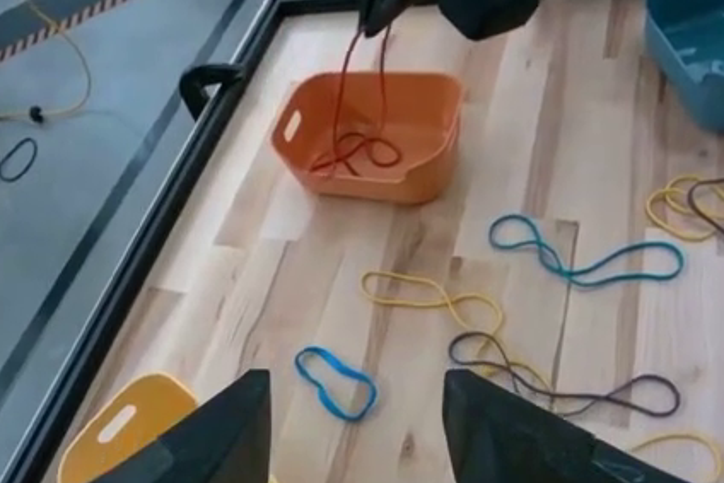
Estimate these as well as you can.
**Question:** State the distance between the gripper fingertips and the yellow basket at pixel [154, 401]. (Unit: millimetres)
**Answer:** 323

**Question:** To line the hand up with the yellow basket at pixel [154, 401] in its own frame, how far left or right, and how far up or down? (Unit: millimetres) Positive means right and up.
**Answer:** (-124, -155)

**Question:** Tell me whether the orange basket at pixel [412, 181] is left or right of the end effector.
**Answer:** right

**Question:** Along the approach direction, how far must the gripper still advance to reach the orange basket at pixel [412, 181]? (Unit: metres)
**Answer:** 0.344

